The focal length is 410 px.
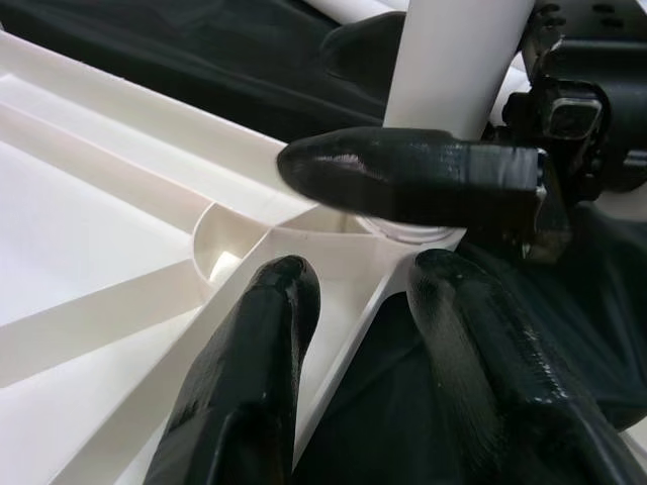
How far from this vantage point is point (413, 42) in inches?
4.68

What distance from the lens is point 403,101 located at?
13.1 cm

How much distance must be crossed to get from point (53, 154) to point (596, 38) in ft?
0.847

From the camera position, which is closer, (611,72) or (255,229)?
(611,72)

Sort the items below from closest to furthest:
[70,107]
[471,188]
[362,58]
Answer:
[471,188], [362,58], [70,107]

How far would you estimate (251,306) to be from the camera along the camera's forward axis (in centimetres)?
7.1

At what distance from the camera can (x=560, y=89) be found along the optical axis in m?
0.101

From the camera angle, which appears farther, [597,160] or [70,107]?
[70,107]

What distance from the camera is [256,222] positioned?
0.177m

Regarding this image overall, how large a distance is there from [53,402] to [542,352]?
6.67 inches

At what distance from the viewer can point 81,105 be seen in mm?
264

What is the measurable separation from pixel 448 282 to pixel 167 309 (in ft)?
0.441

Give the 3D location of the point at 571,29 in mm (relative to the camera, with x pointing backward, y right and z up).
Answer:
(-103, 61, 53)

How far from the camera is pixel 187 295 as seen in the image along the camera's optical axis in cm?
17.9

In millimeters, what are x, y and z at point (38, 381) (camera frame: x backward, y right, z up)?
(-158, -112, -54)

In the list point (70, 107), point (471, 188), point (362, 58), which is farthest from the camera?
point (70, 107)

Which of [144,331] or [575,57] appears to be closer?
[575,57]

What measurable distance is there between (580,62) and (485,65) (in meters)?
0.024

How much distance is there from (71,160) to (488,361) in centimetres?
24.4

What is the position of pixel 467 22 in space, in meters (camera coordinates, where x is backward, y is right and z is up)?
(-0.109, 0.037, 0.058)

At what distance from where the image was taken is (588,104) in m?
0.097

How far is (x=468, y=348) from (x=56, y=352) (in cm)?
16.1

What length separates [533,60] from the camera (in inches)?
4.29
